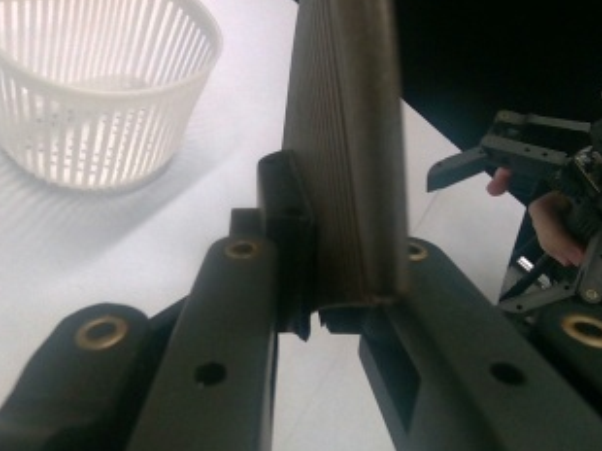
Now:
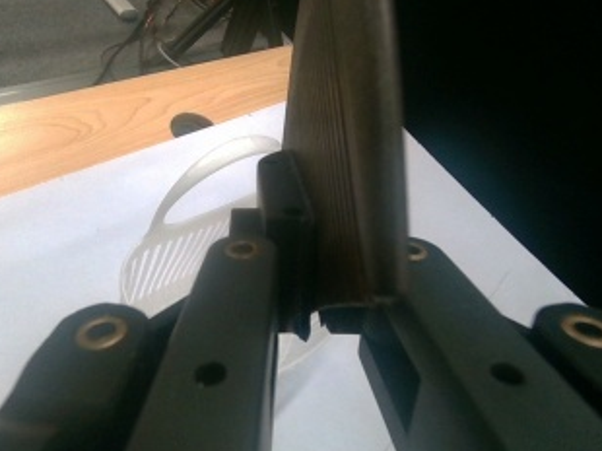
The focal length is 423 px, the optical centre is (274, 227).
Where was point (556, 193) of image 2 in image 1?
[434, 58]
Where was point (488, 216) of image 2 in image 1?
hidden
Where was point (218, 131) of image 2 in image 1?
out of view
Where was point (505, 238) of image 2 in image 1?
hidden
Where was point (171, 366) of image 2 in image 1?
on the gripper
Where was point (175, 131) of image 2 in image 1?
out of view
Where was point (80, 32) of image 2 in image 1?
out of view
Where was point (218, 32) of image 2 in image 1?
out of view
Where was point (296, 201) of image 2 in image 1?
on the gripper
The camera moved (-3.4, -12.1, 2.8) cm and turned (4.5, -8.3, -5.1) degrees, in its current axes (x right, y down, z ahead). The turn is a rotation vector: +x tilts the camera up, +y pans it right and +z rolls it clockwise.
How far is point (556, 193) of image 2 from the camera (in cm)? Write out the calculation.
Match in image 1: (434, 58)
Lens distortion: small
With the camera's turn undone = (434, 58) rotated by (-4.5, 8.3, 5.1) degrees = (517, 103)
Disparity in y = 103 - 193 = -90 px
Pixels from centre = 103 - 227 = -124 px
Depth = (focal length * move down - pixels from centre * move ahead) / disparity = (423 * (-12.1) - (-124) * 2.8) / (-90) = (-5118.3 - (-347.2)) / (-90) = -4771.1 / (-90) = 53.0 cm
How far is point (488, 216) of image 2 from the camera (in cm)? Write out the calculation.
Match in image 1: hidden, so can't triangulate
Depth by eye ~ 50.3 cm
